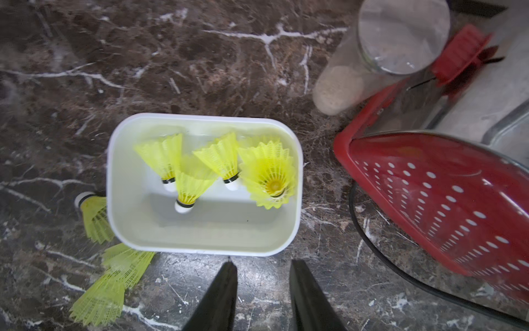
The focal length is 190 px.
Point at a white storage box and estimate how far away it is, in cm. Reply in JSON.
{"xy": [228, 226], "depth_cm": 29.7}
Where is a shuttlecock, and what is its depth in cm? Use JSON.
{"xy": [217, 155], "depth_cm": 24.5}
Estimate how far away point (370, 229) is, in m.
0.30
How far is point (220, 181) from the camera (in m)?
0.30
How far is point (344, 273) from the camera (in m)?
0.30
